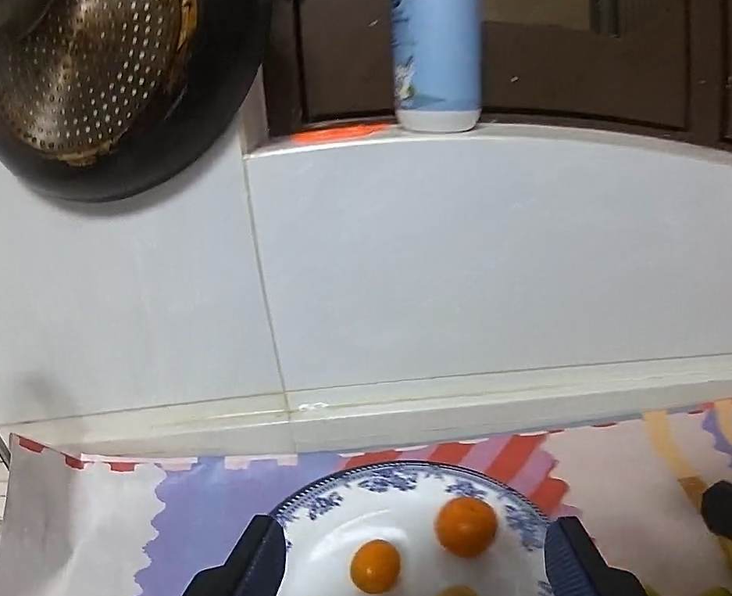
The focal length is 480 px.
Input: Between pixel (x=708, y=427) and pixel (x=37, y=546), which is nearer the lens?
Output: pixel (x=37, y=546)
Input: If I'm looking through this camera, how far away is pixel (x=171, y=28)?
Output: 9 in
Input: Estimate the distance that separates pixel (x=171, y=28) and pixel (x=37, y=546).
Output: 15 in
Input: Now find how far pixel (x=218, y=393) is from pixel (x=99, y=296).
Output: 5 in
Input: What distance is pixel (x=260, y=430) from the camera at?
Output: 15 in
